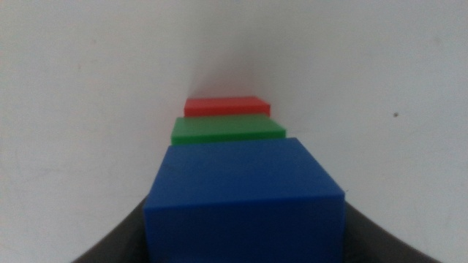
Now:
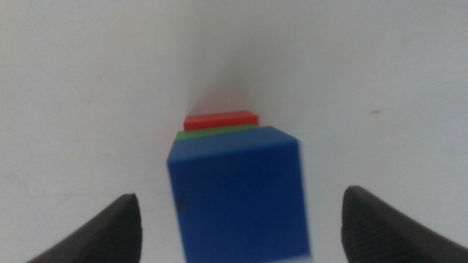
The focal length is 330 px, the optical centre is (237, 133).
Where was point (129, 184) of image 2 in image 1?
[115, 166]
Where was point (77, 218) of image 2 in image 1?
[53, 196]
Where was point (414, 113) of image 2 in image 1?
[437, 121]
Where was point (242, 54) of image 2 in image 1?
[258, 33]
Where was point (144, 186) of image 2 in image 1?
[132, 169]
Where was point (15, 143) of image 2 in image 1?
out of view
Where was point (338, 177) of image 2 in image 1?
[347, 181]
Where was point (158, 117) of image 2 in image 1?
[156, 94]
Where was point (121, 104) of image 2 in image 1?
[116, 75]
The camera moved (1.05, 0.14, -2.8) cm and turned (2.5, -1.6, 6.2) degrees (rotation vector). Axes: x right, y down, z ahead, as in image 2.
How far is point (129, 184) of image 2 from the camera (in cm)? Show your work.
In image 1: (115, 166)
Lens distortion: small
Without the rotation = (115, 166) rotated by (-2.5, 1.6, -6.2) degrees = (130, 193)
Disparity in y = 193 - 184 = 9 px, too small to triangulate
Estimated depth ≈ 26.5 cm
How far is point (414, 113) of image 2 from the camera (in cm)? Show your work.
In image 1: (437, 121)
Lens distortion: small
Without the rotation = (437, 121) rotated by (-2.5, 1.6, -6.2) degrees = (448, 113)
Disparity in x = 448 - 414 = 34 px
Pixels from centre = 448 - 237 = 211 px
Depth = (focal length * move right - pixels from centre * move ahead) / disparity = (330 * 1.05 - 211 * (-2.8)) / 34 = (346.5 - (-590.8)) / 34 = 937.3 / 34 = 27.6 cm
